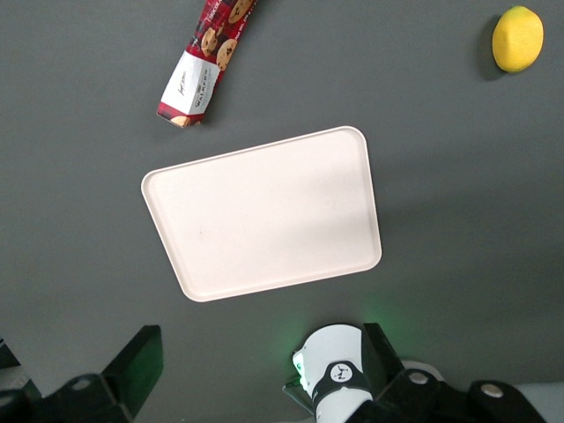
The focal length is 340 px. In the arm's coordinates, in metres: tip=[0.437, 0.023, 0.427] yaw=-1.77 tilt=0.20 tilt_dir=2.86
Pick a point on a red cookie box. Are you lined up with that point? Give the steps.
Red cookie box: at (204, 62)
Spot straight below the gripper: (279, 157)
Offset right in the picture ≈ -0.095 m
Offset up in the picture ≈ 0.138 m
Picture right, in the arm's axes = (cos(yaw), sin(yaw)) = (cos(-1.77), sin(-1.77)) = (-0.198, -0.980)
Picture up, in the arm's axes = (-sin(yaw), cos(yaw)) = (0.980, -0.198)
Move = offset right * picture right + offset up * picture up = -0.095 * (-0.198, -0.980) + 0.138 * (0.980, -0.198) = (0.154, 0.066) m
Target = tip + move = (0.437, 0.023) + (0.154, 0.066) = (0.591, 0.089) m
Length of the move = sqrt(0.154^2 + 0.066^2) = 0.168 m
Lined up (within 0.02 m)? 0.168 >= 0.02, so no
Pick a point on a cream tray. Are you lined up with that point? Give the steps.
Cream tray: at (264, 211)
Spot straight below the gripper: (279, 157)
Offset right in the picture ≈ -0.026 m
Offset up in the picture ≈ -0.094 m
Picture right, in the arm's axes = (cos(yaw), sin(yaw)) = (cos(-1.77), sin(-1.77)) = (-0.198, -0.980)
Picture up, in the arm's axes = (-sin(yaw), cos(yaw)) = (0.980, -0.198)
Move = offset right * picture right + offset up * picture up = -0.026 * (-0.198, -0.980) + (-0.094) * (0.980, -0.198) = (-0.087, 0.044) m
Target = tip + move = (0.437, 0.023) + (-0.087, 0.044) = (0.350, 0.067) m
Length of the move = sqrt((-0.087)^2 + 0.044^2) = 0.097 m
Lined up (within 0.02 m)? 0.097 >= 0.02, so no
